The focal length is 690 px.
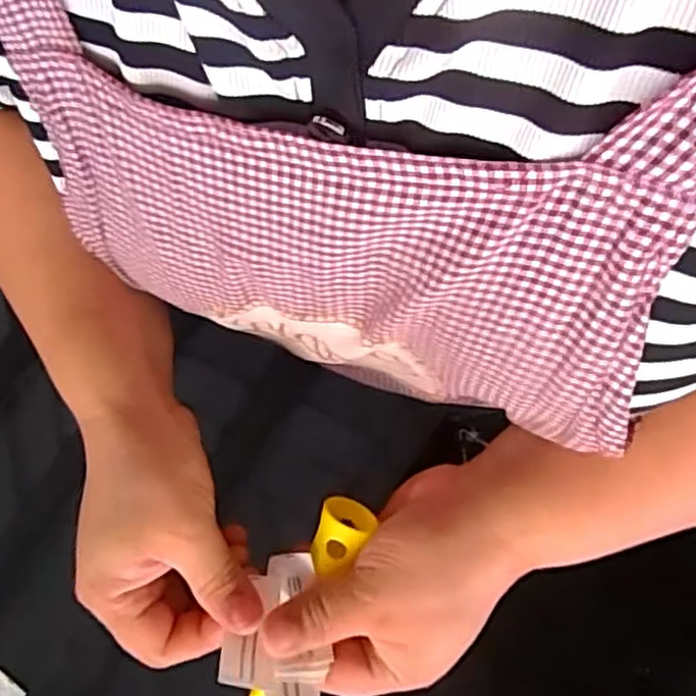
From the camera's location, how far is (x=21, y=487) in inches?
18.11

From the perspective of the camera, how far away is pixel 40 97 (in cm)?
24.6

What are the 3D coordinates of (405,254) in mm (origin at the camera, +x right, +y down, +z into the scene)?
(19, -35, 244)

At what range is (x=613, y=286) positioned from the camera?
214 mm

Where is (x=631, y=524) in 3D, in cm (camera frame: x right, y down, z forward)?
(11.7, 7.1, 31.1)

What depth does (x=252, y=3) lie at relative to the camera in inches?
7.01

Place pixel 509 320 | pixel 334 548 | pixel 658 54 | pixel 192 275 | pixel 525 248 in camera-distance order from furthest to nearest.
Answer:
pixel 334 548
pixel 192 275
pixel 509 320
pixel 525 248
pixel 658 54

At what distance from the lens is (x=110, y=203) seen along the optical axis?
281 millimetres

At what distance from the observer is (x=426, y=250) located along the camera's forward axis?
0.778 feet

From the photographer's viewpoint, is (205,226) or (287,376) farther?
(287,376)

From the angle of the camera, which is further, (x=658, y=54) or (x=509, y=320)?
(x=509, y=320)

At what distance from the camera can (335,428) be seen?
48.2cm

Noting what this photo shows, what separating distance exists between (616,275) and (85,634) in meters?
0.404

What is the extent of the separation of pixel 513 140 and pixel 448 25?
3.8 cm

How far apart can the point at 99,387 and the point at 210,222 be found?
11.4 centimetres

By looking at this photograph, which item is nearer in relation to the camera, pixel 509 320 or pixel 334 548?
pixel 509 320

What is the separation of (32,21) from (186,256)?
0.347 ft

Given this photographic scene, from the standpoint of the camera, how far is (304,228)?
0.243 meters

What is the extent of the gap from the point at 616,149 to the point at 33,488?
1.390ft

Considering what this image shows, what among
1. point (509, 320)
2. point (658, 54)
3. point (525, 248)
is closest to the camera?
point (658, 54)

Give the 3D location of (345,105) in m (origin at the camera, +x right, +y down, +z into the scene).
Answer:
(-0.002, -0.077, 0.209)

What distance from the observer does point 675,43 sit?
0.164m

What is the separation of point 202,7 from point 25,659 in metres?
0.424
